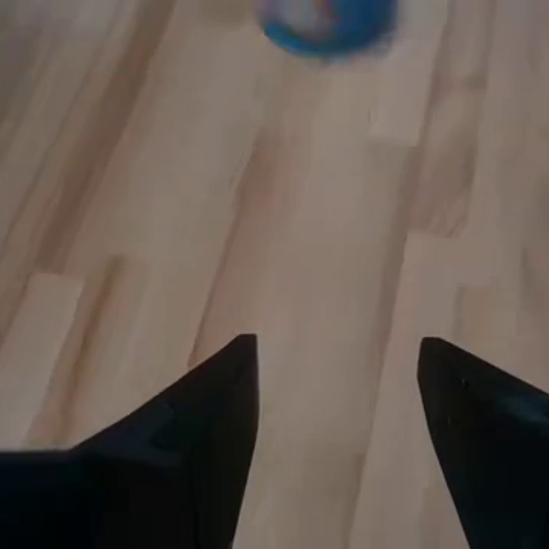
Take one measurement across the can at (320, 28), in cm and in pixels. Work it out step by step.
Actual size ≈ 12.2 cm
Endpoints: (263, 28), (391, 28)
Size in pixels = 391 - 263 = 128 px
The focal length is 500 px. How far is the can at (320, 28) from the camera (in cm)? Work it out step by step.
Distance = focal length × actual size / size in pixels = 500 × 12.2 / 128 = 47.7 cm
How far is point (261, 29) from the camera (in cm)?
46.1
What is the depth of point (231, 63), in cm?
44.8
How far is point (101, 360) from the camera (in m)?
0.361
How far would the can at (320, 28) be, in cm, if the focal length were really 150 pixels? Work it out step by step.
Distance = focal length × actual size / size in pixels = 150 × 12.2 / 128 = 14.3 cm
